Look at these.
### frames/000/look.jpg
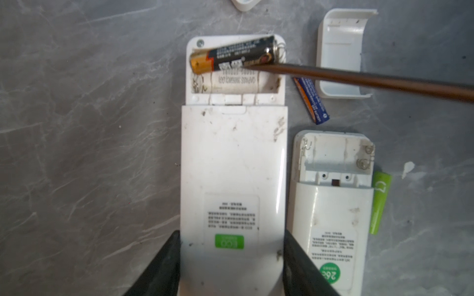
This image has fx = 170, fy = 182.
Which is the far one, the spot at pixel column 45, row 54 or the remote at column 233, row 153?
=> The spot at pixel column 45, row 54
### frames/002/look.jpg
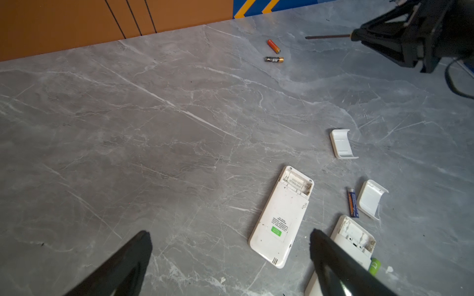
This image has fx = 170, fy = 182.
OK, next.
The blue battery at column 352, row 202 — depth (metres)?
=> 0.274 meters
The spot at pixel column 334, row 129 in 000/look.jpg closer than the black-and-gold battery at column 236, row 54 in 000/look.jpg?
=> No
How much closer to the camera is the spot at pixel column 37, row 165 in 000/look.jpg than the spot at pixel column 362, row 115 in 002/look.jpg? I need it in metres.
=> 0.214 meters
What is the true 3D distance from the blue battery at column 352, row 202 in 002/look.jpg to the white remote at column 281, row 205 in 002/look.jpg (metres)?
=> 0.124 meters
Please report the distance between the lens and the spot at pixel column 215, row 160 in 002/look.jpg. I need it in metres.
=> 0.296 meters
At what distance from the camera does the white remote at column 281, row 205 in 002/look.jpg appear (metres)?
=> 0.258 meters
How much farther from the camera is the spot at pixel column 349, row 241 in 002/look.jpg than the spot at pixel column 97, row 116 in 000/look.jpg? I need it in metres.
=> 0.114 meters
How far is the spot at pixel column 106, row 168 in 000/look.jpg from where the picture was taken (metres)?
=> 0.134 meters
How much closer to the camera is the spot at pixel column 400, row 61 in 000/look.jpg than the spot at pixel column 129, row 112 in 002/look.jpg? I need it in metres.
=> 0.200 meters
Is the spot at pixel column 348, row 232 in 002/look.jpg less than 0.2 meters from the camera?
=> No
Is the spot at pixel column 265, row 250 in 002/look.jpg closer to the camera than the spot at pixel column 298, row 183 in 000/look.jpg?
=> No
